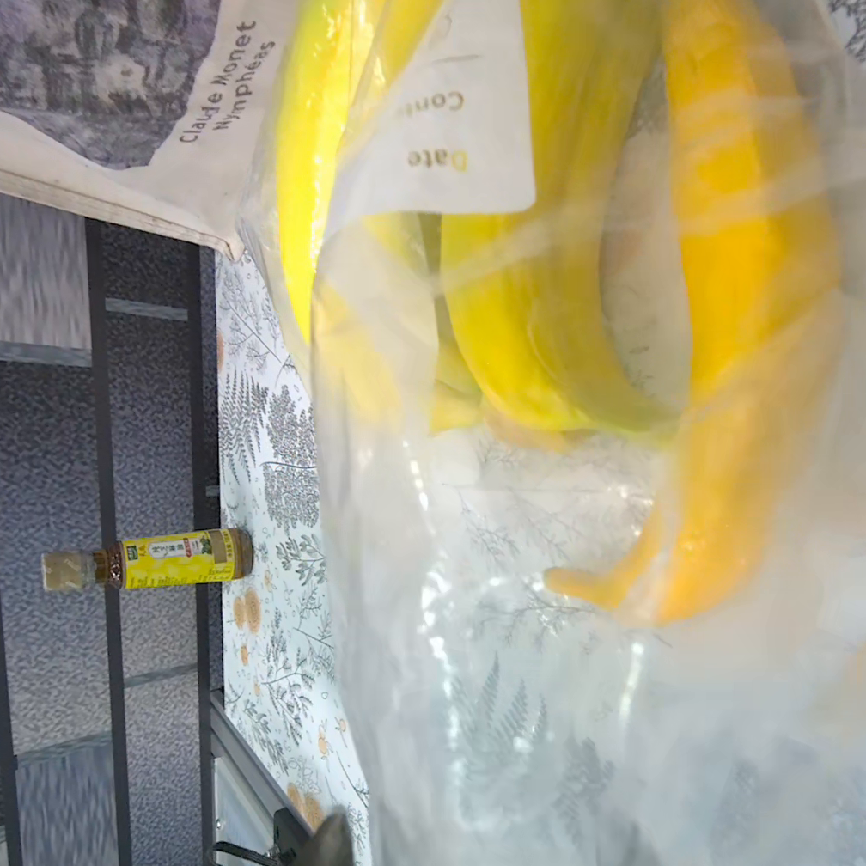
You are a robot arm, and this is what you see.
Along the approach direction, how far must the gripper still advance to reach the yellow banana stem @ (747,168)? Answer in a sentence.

Measured along the approach axis, the fingertips are short of the yellow banana stem @ (747,168) by 94 millimeters.

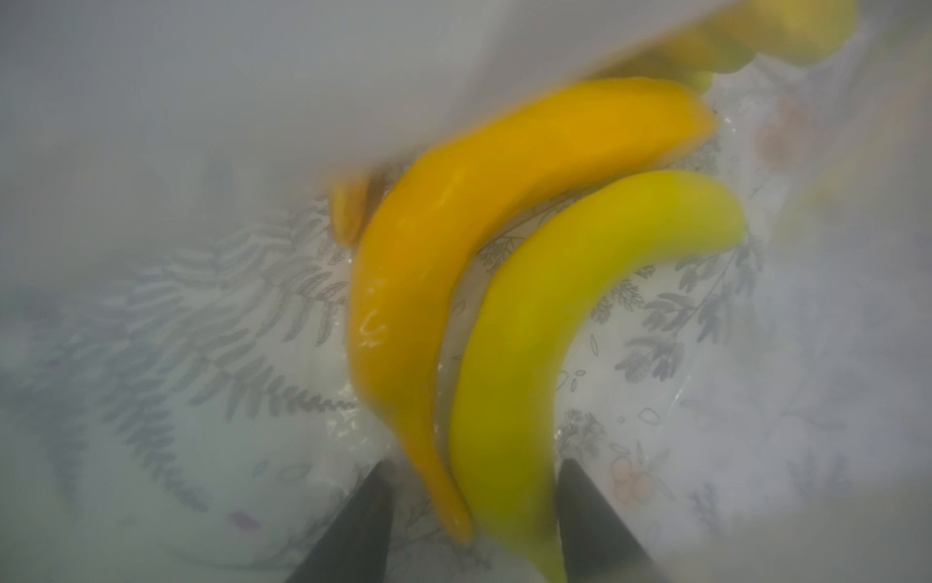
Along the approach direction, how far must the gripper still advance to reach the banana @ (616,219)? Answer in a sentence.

Measured along the approach axis, the fingertips are short of the banana @ (616,219) by 42 millimeters.

